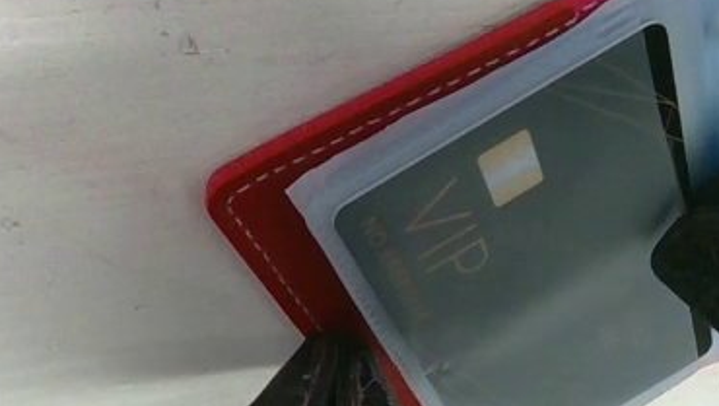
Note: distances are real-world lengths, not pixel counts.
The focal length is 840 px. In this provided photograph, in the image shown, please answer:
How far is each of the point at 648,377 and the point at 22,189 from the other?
0.125 meters

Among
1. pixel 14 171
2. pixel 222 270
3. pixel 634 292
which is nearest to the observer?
pixel 14 171

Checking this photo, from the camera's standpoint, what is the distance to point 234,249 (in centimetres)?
13.1

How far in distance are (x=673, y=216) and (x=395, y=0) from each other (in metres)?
0.066

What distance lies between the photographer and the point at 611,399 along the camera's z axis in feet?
0.561

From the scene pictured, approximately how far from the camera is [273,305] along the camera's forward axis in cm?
14.0

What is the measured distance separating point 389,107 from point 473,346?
5.1 cm

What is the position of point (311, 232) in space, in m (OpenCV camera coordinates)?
(-0.007, 0.005, 0.131)

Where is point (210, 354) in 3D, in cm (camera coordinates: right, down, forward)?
(-2.6, 2.6, 14.5)

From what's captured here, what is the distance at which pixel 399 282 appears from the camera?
13.5cm

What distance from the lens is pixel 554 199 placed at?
0.443ft

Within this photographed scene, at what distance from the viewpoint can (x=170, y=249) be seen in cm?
12.8

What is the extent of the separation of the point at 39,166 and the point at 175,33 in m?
0.026

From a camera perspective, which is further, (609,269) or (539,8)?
(609,269)

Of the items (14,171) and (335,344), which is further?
(335,344)

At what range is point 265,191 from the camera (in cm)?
12.4

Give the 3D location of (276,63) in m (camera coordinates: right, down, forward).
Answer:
(-0.011, -0.019, 0.114)

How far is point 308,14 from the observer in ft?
0.364

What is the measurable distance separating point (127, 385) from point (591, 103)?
9.0 cm

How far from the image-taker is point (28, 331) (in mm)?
131

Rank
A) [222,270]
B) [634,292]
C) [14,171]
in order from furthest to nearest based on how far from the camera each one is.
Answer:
[634,292], [222,270], [14,171]

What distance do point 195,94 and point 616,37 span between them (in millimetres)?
60
